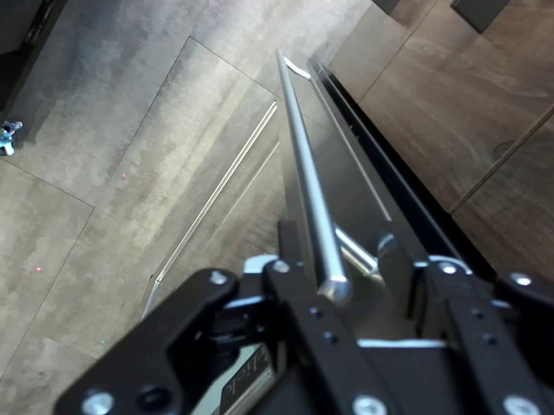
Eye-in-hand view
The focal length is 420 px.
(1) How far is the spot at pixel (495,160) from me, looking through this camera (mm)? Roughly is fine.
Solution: 255 mm
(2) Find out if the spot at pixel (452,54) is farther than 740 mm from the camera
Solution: no
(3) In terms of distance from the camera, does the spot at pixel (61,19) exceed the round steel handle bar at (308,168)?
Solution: yes
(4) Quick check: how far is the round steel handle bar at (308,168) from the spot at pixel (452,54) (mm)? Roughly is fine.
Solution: 223 mm
